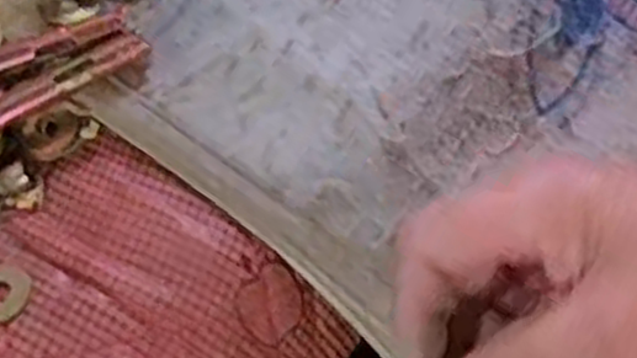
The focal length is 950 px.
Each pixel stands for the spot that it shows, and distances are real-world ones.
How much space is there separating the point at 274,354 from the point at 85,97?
104 mm

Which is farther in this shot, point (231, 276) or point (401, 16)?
point (401, 16)

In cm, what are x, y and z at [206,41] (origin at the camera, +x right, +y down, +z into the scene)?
(-3.7, -4.6, 31.9)

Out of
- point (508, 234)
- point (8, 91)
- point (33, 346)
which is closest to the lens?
point (508, 234)

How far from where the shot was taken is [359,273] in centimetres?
29.9

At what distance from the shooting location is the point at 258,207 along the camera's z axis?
0.977 ft

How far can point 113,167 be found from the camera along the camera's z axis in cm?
30.9

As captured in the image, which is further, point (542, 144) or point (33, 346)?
point (542, 144)

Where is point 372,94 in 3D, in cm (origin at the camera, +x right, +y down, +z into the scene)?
(1.8, -2.8, 31.1)

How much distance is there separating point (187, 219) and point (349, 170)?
53 millimetres

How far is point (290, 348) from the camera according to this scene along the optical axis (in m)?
0.303

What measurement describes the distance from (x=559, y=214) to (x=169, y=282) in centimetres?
11.9

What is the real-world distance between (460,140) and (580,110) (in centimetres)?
5.1

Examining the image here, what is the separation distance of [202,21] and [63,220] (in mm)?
81

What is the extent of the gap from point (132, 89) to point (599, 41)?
0.546ft

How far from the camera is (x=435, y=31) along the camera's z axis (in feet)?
1.060

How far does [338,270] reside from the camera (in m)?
0.298

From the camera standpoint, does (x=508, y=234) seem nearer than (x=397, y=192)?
Yes

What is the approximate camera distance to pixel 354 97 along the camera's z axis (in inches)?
12.20

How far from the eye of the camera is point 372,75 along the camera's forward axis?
0.315m

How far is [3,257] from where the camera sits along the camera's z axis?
0.299 metres

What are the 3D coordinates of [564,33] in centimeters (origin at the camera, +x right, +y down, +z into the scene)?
(8.8, -5.2, 33.8)

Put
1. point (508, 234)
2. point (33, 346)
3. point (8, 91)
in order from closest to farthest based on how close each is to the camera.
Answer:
point (508, 234)
point (33, 346)
point (8, 91)
